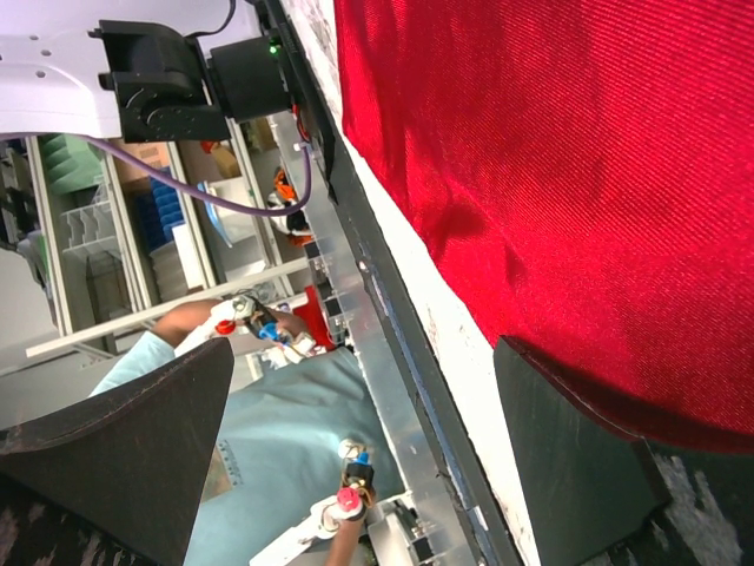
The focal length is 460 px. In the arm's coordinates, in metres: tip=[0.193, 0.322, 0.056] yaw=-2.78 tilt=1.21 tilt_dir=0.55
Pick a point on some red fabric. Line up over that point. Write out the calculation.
Red fabric: pixel (561, 146)
Where the gripper would land: (477, 303)
Offset right in the picture ≈ 0.005 m
Offset up in the picture ≈ 0.074 m
Picture right, in the arm's axes = (cos(yaw), sin(yaw)) = (cos(-2.78), sin(-2.78)) = (-0.935, -0.354)
Picture up, in the arm's axes = (-sin(yaw), cos(yaw)) = (0.354, -0.935)
Move = offset right × picture right + offset up × picture up = 0.005 × (-0.935, -0.354) + 0.074 × (0.354, -0.935) = (0.022, -0.071) m
Target = tip + move = (0.193, 0.322) + (0.022, -0.071) = (0.215, 0.251) m
Length of the move = √(0.022² + (-0.071)²) = 0.074 m
Lined up before moving (within 0.02 m)? 0.074 ≥ 0.02, so no
